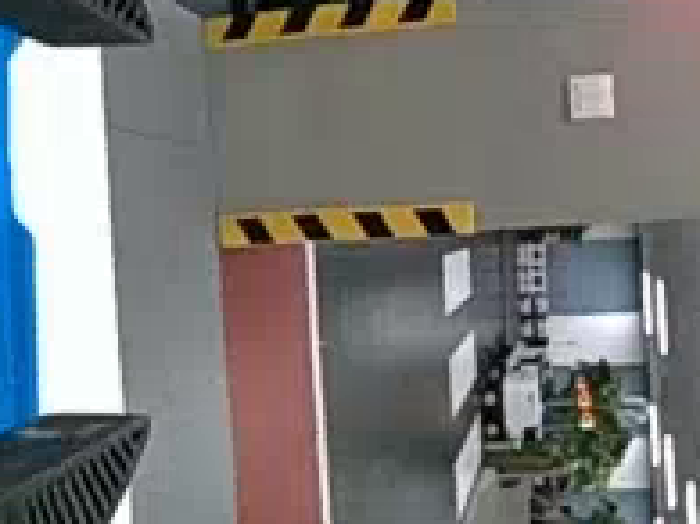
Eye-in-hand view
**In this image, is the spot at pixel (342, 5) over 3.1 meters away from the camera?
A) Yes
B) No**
B) No

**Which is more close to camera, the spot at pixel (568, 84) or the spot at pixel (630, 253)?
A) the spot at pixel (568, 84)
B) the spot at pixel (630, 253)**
A) the spot at pixel (568, 84)

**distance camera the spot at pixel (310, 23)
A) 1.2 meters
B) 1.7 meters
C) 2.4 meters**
C) 2.4 meters

